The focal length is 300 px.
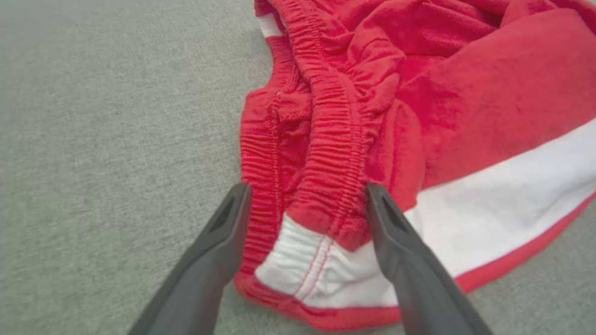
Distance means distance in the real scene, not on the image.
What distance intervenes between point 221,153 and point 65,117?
0.091 meters

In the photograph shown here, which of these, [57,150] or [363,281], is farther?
[57,150]

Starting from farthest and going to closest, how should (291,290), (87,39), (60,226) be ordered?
1. (87,39)
2. (60,226)
3. (291,290)

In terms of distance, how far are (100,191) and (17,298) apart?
49 mm

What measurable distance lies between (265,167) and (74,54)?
17.6 centimetres

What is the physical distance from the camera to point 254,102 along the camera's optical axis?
5.89 inches

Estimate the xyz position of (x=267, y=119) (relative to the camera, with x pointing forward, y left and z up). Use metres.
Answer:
(0.140, 0.014, 0.023)

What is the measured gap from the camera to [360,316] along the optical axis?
0.105m

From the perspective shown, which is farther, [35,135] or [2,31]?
[2,31]

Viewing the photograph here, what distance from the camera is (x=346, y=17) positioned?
0.182m

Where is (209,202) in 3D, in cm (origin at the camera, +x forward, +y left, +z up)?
(13.5, 4.0, -1.5)

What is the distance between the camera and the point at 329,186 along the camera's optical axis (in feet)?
0.343

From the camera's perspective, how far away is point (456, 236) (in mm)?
124

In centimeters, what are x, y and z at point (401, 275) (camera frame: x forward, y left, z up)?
(7.2, -2.6, -2.7)

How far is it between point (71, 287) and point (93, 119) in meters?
0.091

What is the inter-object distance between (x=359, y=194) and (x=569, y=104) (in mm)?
126

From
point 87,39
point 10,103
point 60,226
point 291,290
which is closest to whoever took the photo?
point 291,290

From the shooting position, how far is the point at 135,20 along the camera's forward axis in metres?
0.243

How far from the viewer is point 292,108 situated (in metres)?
0.136

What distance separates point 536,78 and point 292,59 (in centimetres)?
13.0

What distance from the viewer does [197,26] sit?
0.761 feet

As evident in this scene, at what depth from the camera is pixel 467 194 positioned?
0.126 m

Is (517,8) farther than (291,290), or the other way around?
(517,8)
